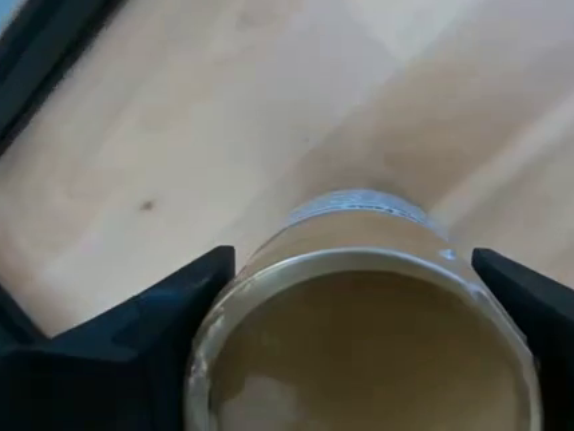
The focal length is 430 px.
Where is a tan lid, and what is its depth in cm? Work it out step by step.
Location: (359, 337)
Opposite edges: (210, 309), (503, 309)
Size in pixels = 503 − 210 = 293 px
Physical size ≈ 5.3 cm
Distance = focal length × physical size / size in pixels = 430 × 5.3 / 293 = 7.8 cm
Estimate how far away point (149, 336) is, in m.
0.064
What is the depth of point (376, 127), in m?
0.165
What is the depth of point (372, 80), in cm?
16.2
